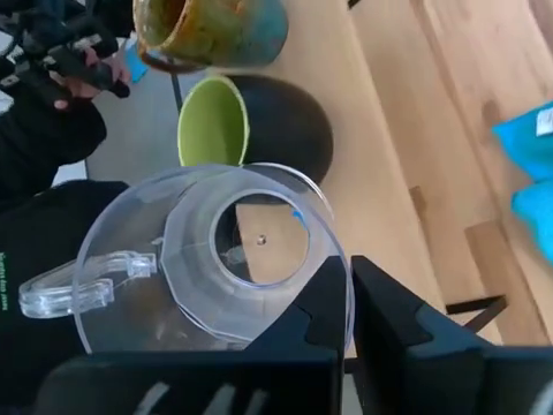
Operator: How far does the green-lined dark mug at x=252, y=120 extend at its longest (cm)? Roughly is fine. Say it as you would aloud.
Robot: twelve centimetres
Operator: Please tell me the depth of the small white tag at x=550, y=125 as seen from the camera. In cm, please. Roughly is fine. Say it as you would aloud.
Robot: thirty-four centimetres
